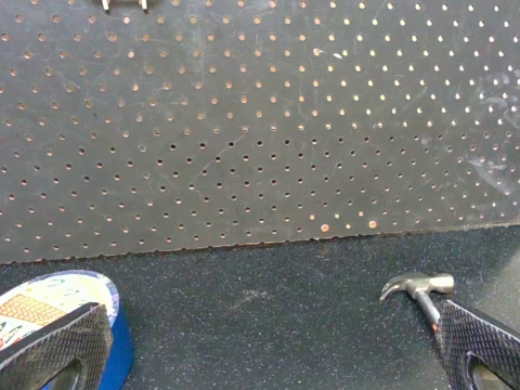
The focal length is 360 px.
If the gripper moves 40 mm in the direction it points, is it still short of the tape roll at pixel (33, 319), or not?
Yes
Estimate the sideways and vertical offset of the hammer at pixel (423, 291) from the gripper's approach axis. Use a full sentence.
Aligning the claw with the hammer at pixel (423, 291) in gripper coordinates takes 120 mm right and 133 mm down.
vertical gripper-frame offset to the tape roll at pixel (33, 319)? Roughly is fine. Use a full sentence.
To line the gripper up with the tape roll at pixel (33, 319) in its own frame, it must move 107 mm down.
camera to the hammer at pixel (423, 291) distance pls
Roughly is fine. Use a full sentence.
Relative to the camera, the hammer at pixel (423, 291) sits at a depth of 293 mm.
